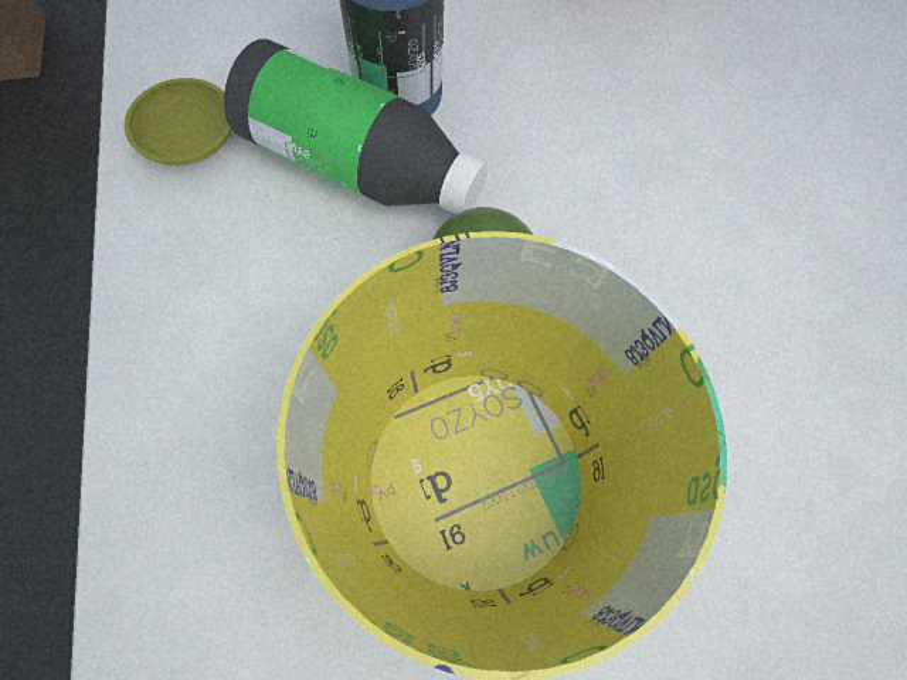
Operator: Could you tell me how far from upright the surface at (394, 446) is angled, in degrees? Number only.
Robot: 90
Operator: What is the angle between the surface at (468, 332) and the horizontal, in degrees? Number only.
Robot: 81
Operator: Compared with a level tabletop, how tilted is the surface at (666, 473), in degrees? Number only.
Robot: 85
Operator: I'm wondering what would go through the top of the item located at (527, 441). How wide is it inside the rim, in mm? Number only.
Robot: 124
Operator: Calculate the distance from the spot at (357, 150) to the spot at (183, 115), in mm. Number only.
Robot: 131
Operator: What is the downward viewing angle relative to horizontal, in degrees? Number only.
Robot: 69
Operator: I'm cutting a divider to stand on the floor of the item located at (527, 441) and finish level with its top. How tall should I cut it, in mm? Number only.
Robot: 108
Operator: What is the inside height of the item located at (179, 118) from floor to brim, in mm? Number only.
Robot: 10
